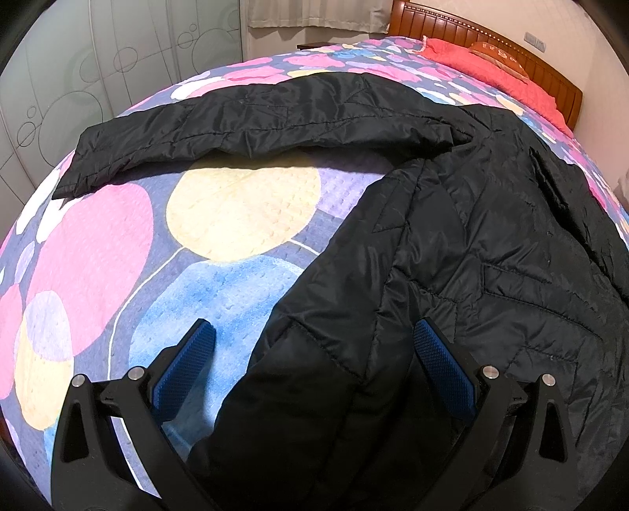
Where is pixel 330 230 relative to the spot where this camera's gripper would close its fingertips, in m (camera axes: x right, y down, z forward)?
(0.009, -0.048, 0.004)

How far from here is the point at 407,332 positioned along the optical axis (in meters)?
0.095

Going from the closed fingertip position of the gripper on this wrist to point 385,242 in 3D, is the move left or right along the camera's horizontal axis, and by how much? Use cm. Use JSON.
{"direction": "right", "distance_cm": 3.2}

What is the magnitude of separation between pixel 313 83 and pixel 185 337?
241 mm

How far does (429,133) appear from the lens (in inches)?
5.54

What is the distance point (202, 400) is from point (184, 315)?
0.135ft

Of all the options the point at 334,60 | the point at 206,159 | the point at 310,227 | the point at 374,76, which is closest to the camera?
the point at 310,227

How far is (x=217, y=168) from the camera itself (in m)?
0.159

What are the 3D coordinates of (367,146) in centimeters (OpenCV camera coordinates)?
(3.5, -7.3, 14.9)

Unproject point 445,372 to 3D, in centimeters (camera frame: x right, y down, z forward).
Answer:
(4.8, 4.3, 7.2)

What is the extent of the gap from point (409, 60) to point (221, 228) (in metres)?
0.939

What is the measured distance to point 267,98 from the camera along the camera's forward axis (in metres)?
0.189

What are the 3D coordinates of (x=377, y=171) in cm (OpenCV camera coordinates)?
(4.5, -6.0, 16.4)

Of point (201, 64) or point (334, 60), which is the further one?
point (201, 64)

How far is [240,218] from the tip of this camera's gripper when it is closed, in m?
0.071

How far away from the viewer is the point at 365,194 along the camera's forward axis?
131mm

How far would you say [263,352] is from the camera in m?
0.087

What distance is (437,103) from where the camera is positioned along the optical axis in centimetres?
17.6

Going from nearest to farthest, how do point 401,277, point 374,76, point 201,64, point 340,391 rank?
point 340,391, point 401,277, point 374,76, point 201,64

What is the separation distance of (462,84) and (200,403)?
883mm

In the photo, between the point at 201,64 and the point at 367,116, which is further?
the point at 201,64

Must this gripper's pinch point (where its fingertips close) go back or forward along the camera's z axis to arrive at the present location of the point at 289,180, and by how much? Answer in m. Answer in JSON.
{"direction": "forward", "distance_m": 0.024}

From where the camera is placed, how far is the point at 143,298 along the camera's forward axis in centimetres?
10.3

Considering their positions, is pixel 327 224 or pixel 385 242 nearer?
pixel 385 242

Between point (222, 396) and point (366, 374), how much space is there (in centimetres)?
6.0

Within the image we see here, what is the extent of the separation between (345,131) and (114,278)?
0.177m

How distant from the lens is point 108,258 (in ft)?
0.372
